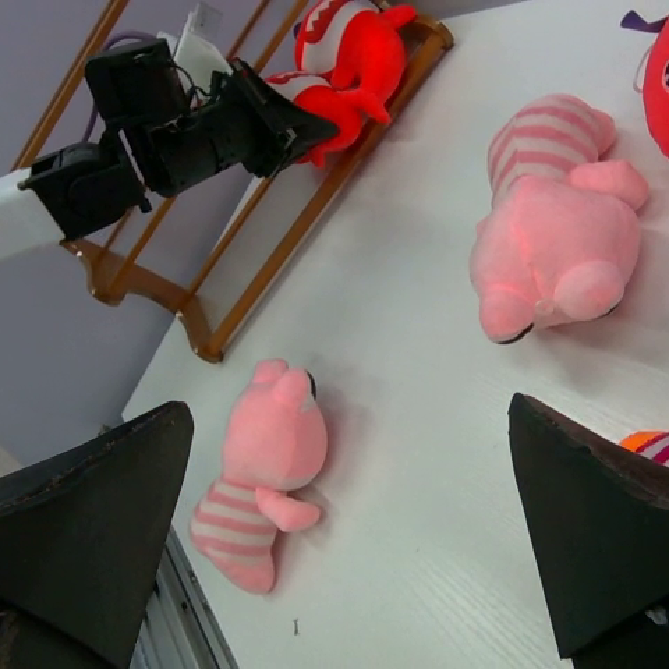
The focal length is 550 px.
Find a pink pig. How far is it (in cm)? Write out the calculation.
Pixel: (276, 438)
Edges: (231, 582), (308, 375)
Apparent size = sqrt((308 - 231)**2 + (582 - 375)**2) = 221 px
Physical size ~ 18.9 cm
Depth = focal length * physical size / apparent size = 550 * 18.9 / 221 = 47.0 cm
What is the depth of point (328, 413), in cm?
53.1
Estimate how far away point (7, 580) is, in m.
0.073
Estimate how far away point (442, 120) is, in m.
0.590
